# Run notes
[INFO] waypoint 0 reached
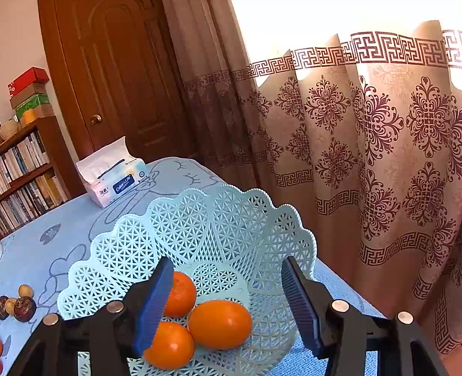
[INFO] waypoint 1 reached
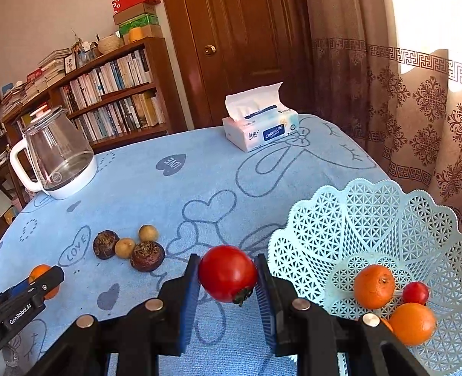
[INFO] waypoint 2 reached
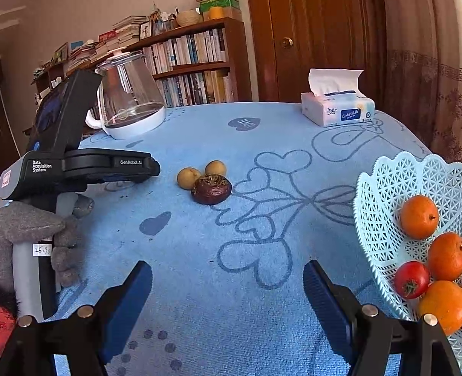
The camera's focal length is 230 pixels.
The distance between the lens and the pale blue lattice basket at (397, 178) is 184 millimeters.
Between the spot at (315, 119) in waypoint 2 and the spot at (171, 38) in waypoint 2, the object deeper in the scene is the spot at (171, 38) in waypoint 2.
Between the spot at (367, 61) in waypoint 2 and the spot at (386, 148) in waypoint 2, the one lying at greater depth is the spot at (367, 61) in waypoint 2.
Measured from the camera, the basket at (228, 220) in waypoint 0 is 237 millimeters away.
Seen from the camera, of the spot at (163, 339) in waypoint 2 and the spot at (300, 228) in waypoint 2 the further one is the spot at (300, 228) in waypoint 2.
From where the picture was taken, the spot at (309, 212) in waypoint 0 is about 842 millimeters away.
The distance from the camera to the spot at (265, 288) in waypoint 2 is 154 millimeters.
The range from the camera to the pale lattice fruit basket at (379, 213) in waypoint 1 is 218 millimeters.
